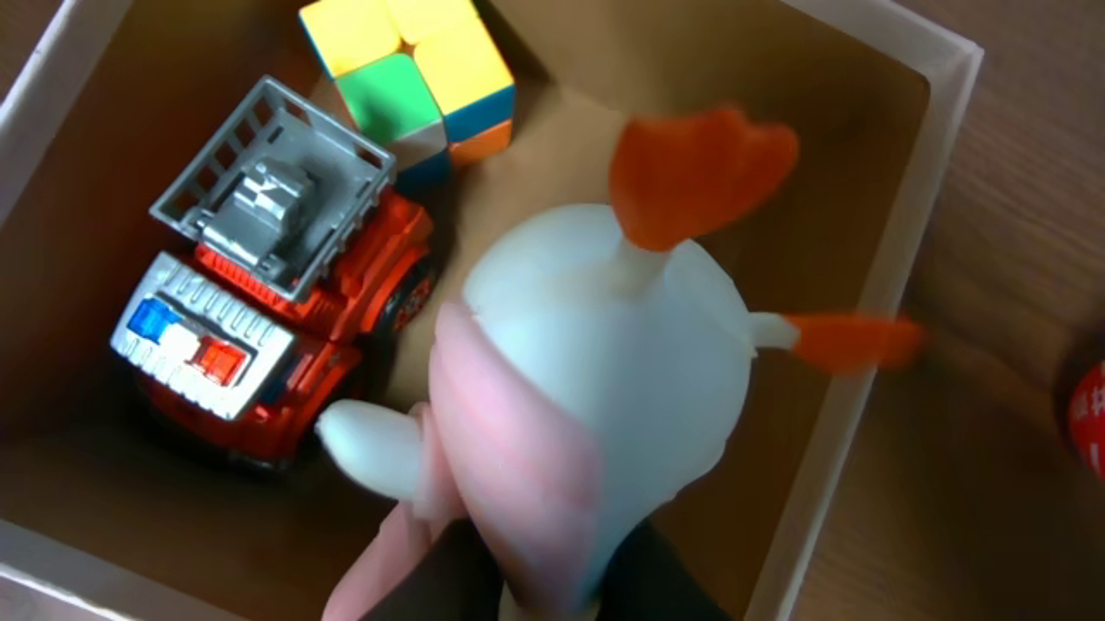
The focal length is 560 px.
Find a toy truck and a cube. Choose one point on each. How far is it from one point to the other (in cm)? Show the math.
Toy truck: pixel (304, 275), depth ≈ 13.1 cm
Cube: pixel (458, 59), depth ≈ 16.8 cm
Gap across the image ≈ 7.4 cm
Depth gap = 16.8 − 13.1 = 3.7 cm
Straight-line distance = √(gap across the image² + depth gap²) = √(7.4² + 3.7²) = 8.3 cm
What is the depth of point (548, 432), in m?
0.063
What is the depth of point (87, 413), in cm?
16.1
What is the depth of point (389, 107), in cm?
16.5
